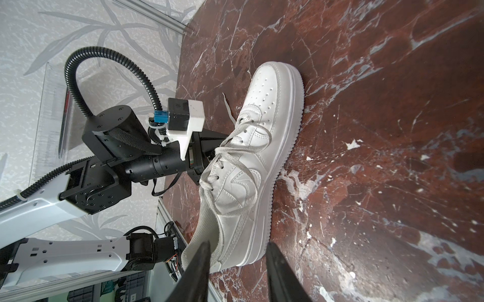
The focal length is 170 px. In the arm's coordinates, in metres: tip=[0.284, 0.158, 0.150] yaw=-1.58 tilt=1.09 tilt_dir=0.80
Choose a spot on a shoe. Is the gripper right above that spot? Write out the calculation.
Shoe: pixel (239, 176)
Where the gripper would land: (345, 220)
Error right in the picture ≈ -0.084 m
Error up in the picture ≈ 0.044 m
Picture right, in the arm's axes = (cos(yaw), sin(yaw)) = (cos(-1.58), sin(-1.58)) = (-0.009, -1.000)
Picture up, in the arm's axes = (-sin(yaw), cos(yaw)) = (1.000, -0.009)
Move = error right * picture right + error up * picture up = -0.084 * (-0.009, -1.000) + 0.044 * (1.000, -0.009) = (0.045, 0.084) m
Target = tip + move = (0.284, 0.158) + (0.045, 0.084) = (0.329, 0.242) m
Distance to move = sqrt(0.045^2 + 0.084^2) = 0.095 m
Lined up (within 0.02 m)? 0.095 >= 0.02, so no
